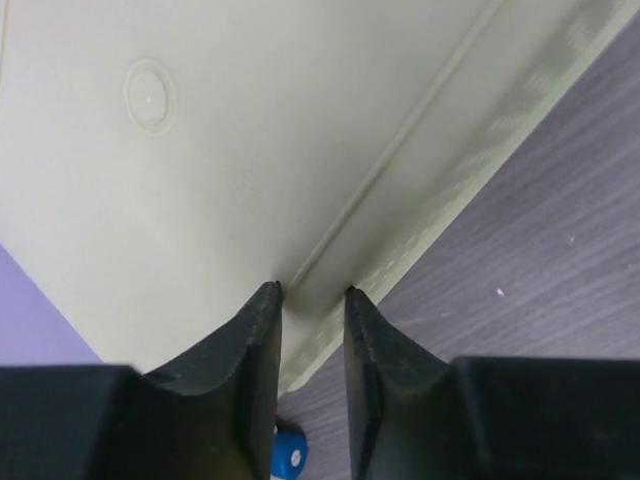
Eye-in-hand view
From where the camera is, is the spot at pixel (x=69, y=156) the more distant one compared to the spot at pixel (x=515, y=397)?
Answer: Yes
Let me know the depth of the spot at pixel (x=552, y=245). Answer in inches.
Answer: 7.1
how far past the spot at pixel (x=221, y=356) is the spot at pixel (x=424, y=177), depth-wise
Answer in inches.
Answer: 1.2
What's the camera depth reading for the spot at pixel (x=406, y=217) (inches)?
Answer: 4.8
